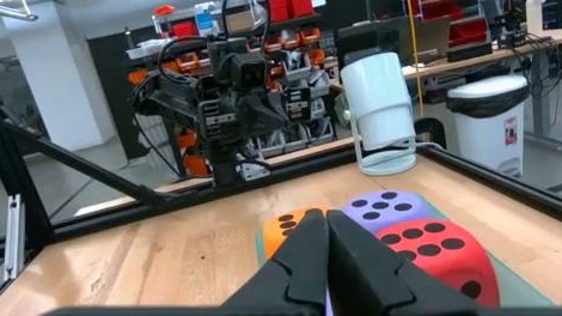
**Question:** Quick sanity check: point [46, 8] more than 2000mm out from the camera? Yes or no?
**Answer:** yes

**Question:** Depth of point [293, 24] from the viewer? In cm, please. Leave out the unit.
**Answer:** 219.3

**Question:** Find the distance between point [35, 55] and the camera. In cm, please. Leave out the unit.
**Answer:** 488.7

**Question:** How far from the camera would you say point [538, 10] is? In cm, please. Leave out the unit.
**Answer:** 240.0

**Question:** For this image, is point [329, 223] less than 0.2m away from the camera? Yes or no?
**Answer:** yes

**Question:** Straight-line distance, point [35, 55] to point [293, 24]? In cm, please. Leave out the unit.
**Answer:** 417.5

